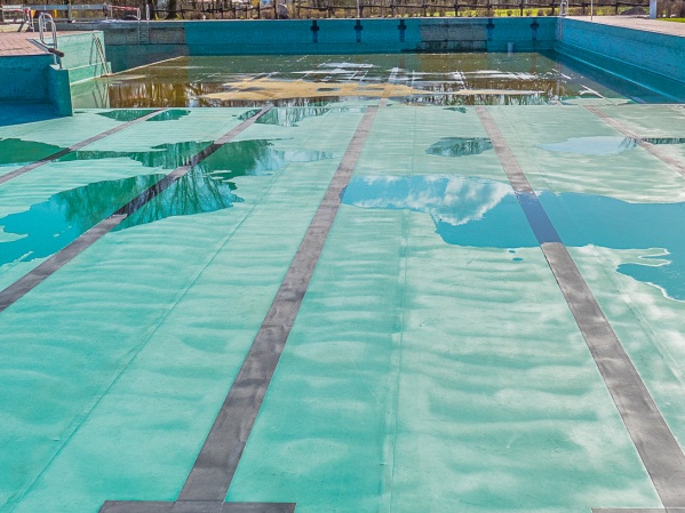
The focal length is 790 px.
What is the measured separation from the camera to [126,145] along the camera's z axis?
10538 mm

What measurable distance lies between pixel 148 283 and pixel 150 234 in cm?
119

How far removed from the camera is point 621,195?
24.6 feet

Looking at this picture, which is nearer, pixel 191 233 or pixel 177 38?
pixel 191 233

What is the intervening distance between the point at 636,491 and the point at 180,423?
2.07 meters

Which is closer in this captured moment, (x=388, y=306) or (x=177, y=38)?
(x=388, y=306)

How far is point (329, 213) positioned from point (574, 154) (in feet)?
12.1

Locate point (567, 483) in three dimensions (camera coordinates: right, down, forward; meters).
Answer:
(0.92, 0.92, 3.22)

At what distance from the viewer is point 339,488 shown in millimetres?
3263

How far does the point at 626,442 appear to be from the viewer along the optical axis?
352 cm

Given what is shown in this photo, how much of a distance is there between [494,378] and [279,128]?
798 cm

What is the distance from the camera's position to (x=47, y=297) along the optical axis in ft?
17.8

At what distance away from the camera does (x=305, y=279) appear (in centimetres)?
560

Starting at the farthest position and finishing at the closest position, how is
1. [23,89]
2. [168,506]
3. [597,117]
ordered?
[23,89] > [597,117] > [168,506]

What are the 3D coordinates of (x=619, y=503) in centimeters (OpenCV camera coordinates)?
(108, 96, 309)

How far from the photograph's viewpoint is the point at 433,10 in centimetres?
3564

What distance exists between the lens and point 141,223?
704 centimetres

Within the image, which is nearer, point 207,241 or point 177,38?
point 207,241

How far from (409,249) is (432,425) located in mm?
2570

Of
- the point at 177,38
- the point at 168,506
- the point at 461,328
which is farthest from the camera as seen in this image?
the point at 177,38

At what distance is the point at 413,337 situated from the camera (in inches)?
182

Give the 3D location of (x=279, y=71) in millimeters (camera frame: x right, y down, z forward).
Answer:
(-1569, -4660, 19926)

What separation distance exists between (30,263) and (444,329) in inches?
130
